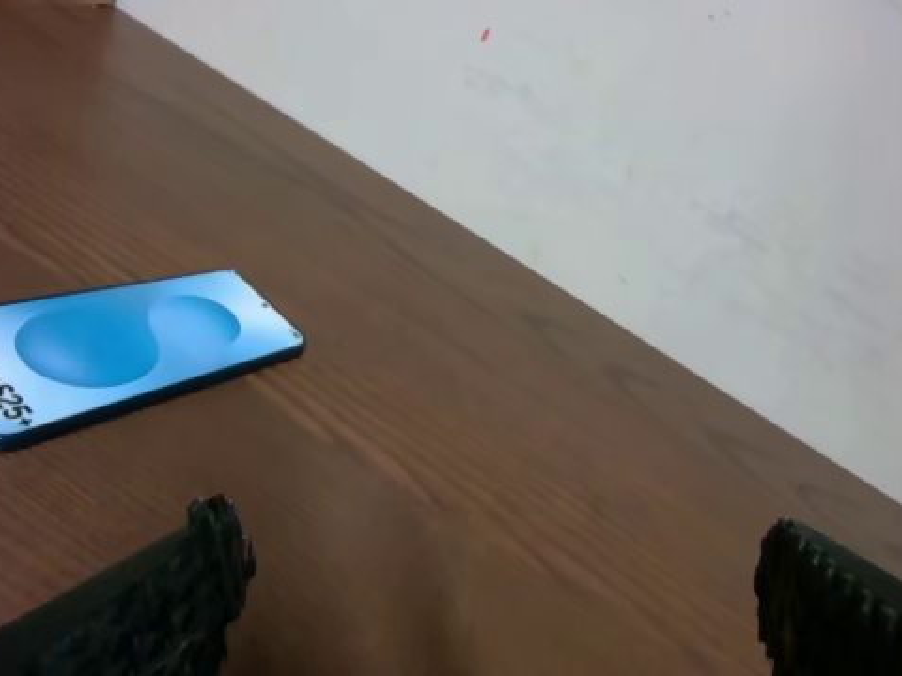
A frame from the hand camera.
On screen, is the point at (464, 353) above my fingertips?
Yes.
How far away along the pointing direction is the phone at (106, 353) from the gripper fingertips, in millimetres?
179mm.
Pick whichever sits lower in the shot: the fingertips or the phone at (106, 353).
The fingertips.
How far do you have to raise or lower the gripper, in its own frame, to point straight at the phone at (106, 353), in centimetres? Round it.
Down by 6cm.
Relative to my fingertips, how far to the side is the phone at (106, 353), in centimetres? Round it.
Left by 18cm.
